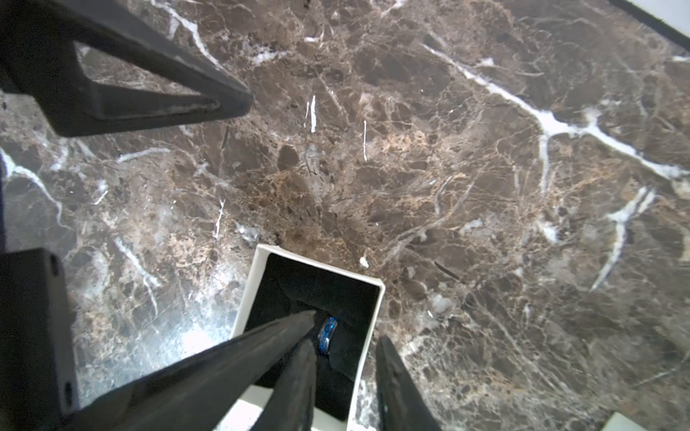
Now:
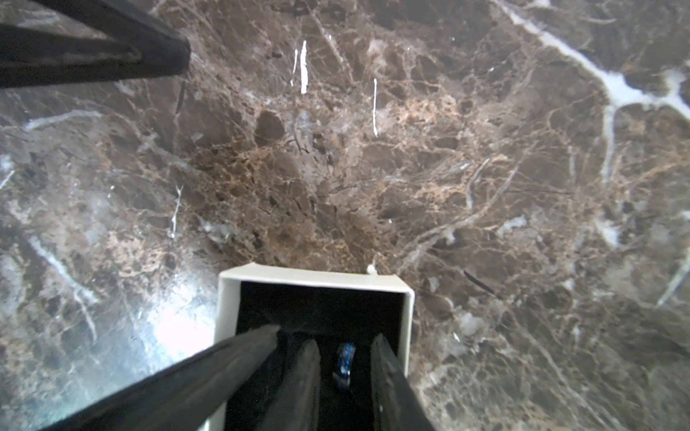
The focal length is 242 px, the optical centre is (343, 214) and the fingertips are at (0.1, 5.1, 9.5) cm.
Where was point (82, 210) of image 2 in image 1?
[152, 218]
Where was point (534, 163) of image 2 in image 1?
[486, 179]
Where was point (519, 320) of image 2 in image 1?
[479, 300]
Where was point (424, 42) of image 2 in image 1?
[401, 93]
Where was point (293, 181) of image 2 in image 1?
[305, 195]
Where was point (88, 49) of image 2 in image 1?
[186, 102]
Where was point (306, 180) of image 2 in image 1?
[314, 194]
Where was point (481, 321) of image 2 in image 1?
[449, 301]
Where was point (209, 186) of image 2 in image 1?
[244, 199]
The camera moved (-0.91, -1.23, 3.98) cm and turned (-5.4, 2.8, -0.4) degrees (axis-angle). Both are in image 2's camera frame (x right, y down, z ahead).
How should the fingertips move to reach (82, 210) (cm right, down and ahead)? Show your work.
In image 1: (152, 218)
Lens distortion: small
Without the rotation = (152, 218) rotated by (5.4, -2.8, 0.4) degrees = (131, 193)
Parallax in x = 131 − 82 = 49 px
Pixels from centre = 131 − 343 = -212 px
Depth = (focal length × move right − pixels from centre × move ahead) / parallax = (242 × (-0.91) − (-212) × 3.98) / 49 = (-220.22 − (-843.76)) / 49 = 623.54 / 49 = 12.7 cm
Right of the camera = (x − centre x) × depth / focal length = (82 − 343) × 12.7 / 242 = -13.7 cm
Down from the camera = (y − centre y) × depth / focal length = (210 − 214) × 12.7 / 242 = -0.2 cm
From the fingertips = (right, down, depth) − fingertips = (-13.7, -0.2, 12.7) − (0.1, 5.1, 9.5) = (-13.8, -5.3, 3.2) cm
Between the fingers? no
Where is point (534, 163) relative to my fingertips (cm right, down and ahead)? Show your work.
In image 1: (486, 179)
Lens distortion: small
Without the rotation = (486, 179) rotated by (5.4, -2.8, 0.4) degrees = (473, 158)
Parallax in x = 473 − 534 = -61 px
Pixels from centre = 473 − 343 = 130 px
Depth = (focal length × move right − pixels from centre × move ahead) / parallax = (242 × (-0.91) − 130 × 3.98) / (-61) = (-220.22 − 517.4) / (-61) = -737.62 / (-61) = 12.1 cm
Right of the camera ≈ 9.6 cm
Down from the camera ≈ -2.4 cm
From the fingertips = (right, down, depth) − fingertips = (9.6, -2.4, 12.1) − (0.1, 5.1, 9.5) = (9.5, -7.5, 2.6) cm
Between the fingers? no
